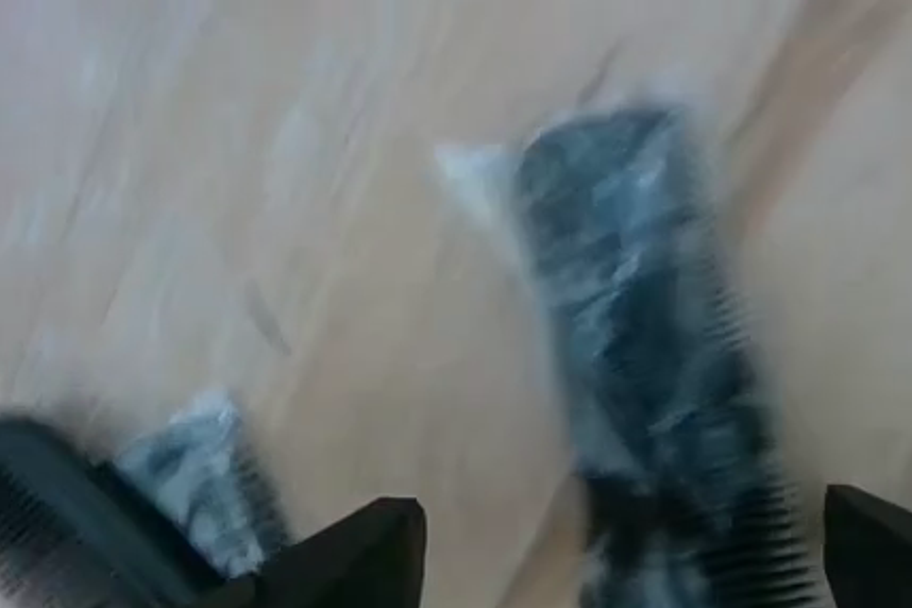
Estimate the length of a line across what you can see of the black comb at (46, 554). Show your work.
Real size ≈ 3.1 cm
Opposite edges: (4, 597), (123, 478)
Size in the image = √((123 - 4)² + (597 - 478)²) = 168 px
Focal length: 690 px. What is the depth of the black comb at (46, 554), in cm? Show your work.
Depth = focal length · real size / size in the image = 690 · 3.1 / 168 = 12.7 cm
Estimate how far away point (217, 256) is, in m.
0.11
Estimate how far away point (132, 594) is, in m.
0.12
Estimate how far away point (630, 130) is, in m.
0.10
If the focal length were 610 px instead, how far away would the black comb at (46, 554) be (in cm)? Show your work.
Depth = focal length · real size / size in the image = 610 · 3.1 / 168 = 11.3 cm
